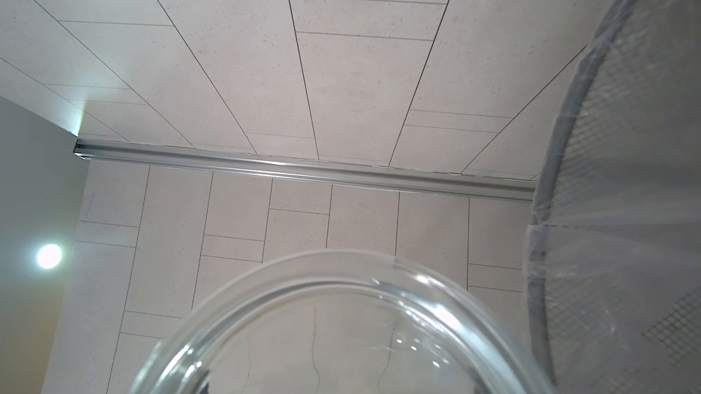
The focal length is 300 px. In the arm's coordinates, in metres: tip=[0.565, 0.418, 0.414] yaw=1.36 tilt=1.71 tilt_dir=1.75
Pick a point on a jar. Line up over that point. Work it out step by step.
Jar: at (337, 328)
Spot straight below the gripper: (434, 393)
Gap right in the picture ≈ 0.013 m, after correcting for the viewing angle (in raw pixels, the point is left of the landing spot)
Gap up in the picture ≈ -0.001 m
Picture right, in the arm's axes = (cos(yaw), sin(yaw)) = (cos(1.36), sin(1.36)) = (0.209, 0.978)
Picture up, in the arm's axes = (-sin(yaw), cos(yaw)) = (-0.978, 0.209)
Move = gap right · picture right + gap up · picture up = 0.013 · (0.209, 0.978) + (-0.001) · (-0.978, 0.209) = (0.004, 0.013) m
Target = tip + move = (0.565, 0.418) + (0.004, 0.013) = (0.569, 0.431) m
Distance to move = √(0.004² + 0.013²) = 0.014 m
Lined up already (within 0.02 m)? 0.014 < 0.02, so yes
